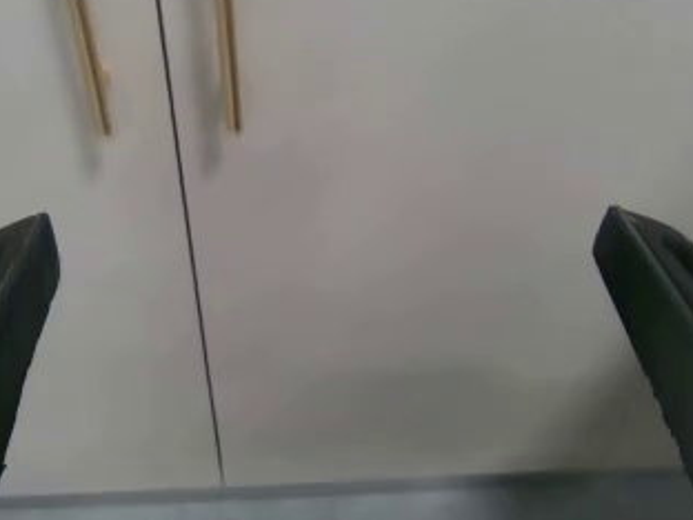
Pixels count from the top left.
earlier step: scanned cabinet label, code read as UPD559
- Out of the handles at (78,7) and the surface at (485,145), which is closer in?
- the handles at (78,7)
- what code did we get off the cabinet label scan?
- UPD559
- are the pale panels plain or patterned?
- plain, no pattern
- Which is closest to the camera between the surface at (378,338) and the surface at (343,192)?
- the surface at (343,192)
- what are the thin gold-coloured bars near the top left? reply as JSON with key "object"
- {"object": "door handles"}
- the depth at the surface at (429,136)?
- 19.4 inches
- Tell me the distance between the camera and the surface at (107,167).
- 18.4 inches
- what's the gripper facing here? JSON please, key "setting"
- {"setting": "closed white cabinet doors"}
